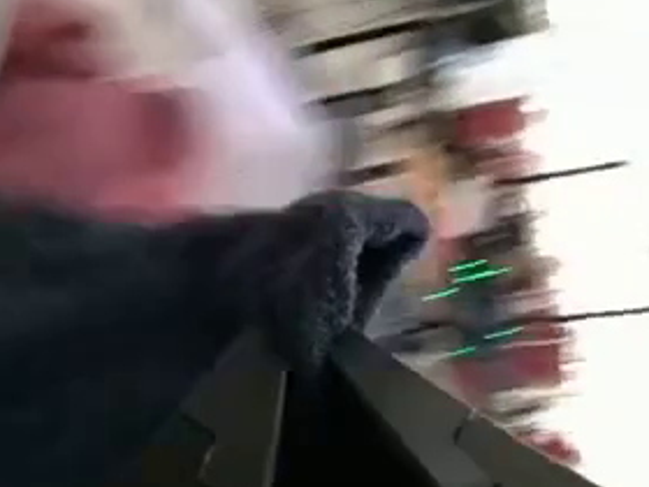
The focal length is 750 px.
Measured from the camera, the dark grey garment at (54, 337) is 12.3 cm away.
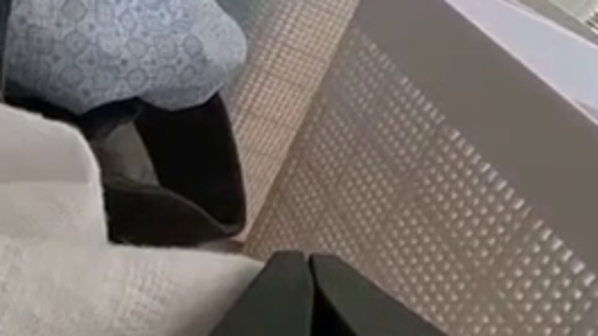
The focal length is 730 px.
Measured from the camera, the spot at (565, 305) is 18.2 cm away.
